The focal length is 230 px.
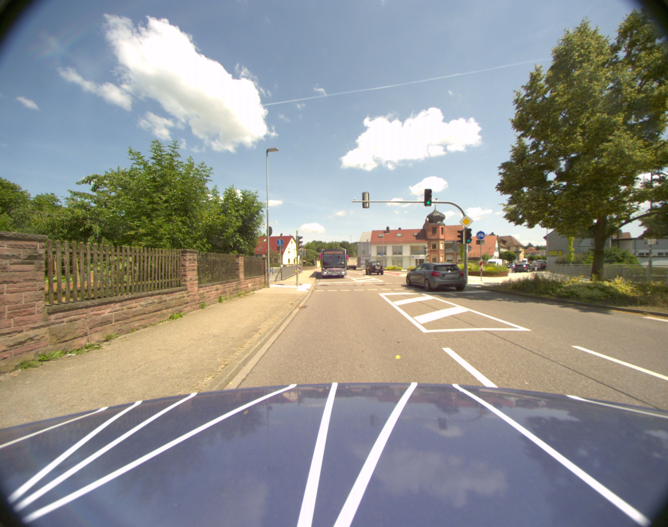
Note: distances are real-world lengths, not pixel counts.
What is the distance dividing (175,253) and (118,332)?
3.02 metres

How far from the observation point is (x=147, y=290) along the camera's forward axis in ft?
17.9

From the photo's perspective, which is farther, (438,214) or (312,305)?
(438,214)

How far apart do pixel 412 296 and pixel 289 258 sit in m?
52.9

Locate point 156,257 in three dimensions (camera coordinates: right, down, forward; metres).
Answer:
(-4.53, -0.22, 5.96)

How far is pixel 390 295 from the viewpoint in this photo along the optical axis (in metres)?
11.3

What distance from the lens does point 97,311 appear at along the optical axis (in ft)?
13.6

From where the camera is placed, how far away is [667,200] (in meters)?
7.31

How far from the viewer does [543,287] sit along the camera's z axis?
31.8ft

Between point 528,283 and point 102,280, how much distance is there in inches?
553

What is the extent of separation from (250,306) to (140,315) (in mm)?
3765

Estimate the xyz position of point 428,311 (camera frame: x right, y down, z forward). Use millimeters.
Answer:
(2960, 1437, 7411)

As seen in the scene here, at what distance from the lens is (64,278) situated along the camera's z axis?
3769mm

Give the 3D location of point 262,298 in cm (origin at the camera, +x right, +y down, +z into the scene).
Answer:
(-327, 144, 1055)

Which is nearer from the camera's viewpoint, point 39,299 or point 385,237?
point 39,299

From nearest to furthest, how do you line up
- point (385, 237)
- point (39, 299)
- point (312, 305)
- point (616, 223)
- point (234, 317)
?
point (39, 299)
point (234, 317)
point (312, 305)
point (616, 223)
point (385, 237)

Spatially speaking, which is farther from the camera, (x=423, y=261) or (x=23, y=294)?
(x=423, y=261)

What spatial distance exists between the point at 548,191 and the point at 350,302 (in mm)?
9348

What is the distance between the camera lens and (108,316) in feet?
14.4

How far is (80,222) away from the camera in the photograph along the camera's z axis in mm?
9856

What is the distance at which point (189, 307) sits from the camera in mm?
6702

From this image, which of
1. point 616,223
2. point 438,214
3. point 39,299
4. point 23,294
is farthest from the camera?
point 438,214

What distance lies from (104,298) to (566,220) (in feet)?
44.8
